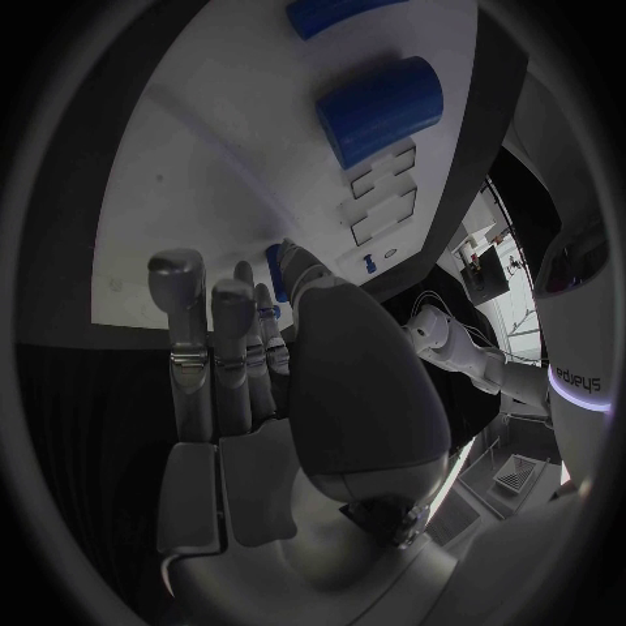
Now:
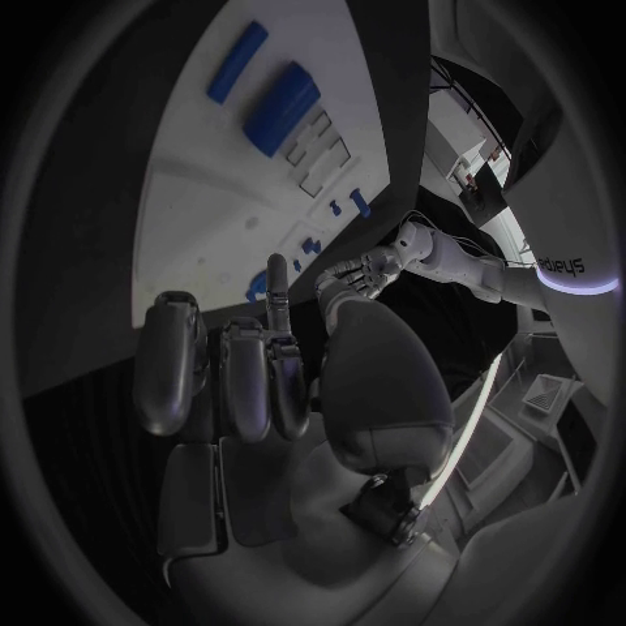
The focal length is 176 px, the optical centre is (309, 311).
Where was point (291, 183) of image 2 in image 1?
[338, 217]
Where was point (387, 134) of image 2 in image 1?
[441, 203]
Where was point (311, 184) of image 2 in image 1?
[361, 229]
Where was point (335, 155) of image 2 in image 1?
[398, 205]
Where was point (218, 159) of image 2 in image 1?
[260, 135]
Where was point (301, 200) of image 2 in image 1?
[339, 242]
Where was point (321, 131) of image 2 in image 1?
[399, 170]
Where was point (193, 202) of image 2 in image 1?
[201, 186]
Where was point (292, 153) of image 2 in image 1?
[359, 180]
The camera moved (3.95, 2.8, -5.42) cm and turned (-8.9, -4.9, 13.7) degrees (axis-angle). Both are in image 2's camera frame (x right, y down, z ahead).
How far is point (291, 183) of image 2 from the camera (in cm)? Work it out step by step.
Same point in image 1: (338, 217)
Lens distortion: too large to triangulate
Depth ≈ 19.2 cm
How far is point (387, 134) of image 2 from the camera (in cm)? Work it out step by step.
Same point in image 1: (441, 203)
Lens distortion: too large to triangulate
Depth ≈ 19.7 cm
